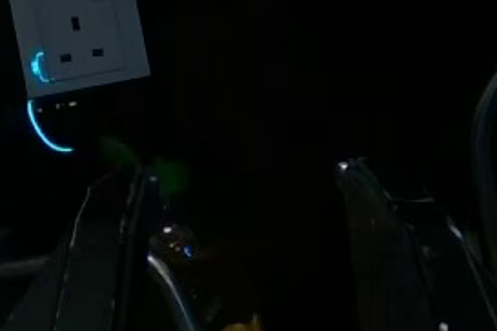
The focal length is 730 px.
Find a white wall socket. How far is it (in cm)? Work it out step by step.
Location: (73, 13)
Edges: (18, 37), (137, 13)
Apparent size = √((137 - 18)² + (37 - 13)²) = 121 px
True size ≈ 8.3 cm
Distance = focal length × true size / apparent size = 730 × 8.3 / 121 = 50.1 cm
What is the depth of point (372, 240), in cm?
9.5
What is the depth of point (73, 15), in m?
0.498
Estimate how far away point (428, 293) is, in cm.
7.5
